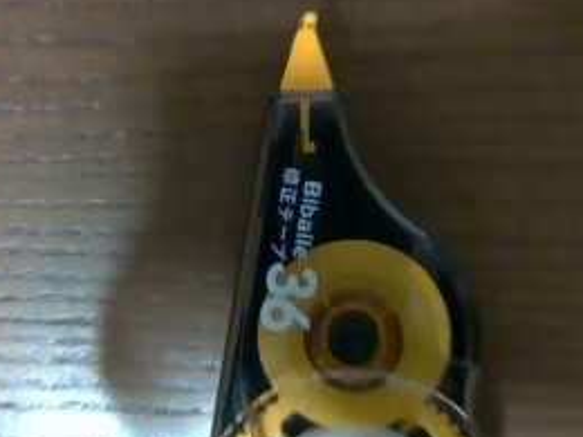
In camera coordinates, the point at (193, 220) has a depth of 11.9 centimeters.
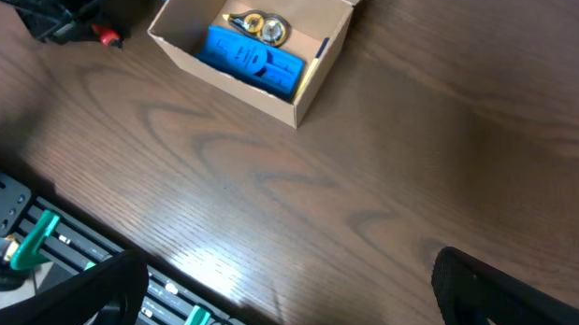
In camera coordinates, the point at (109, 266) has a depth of 7.9 centimeters.
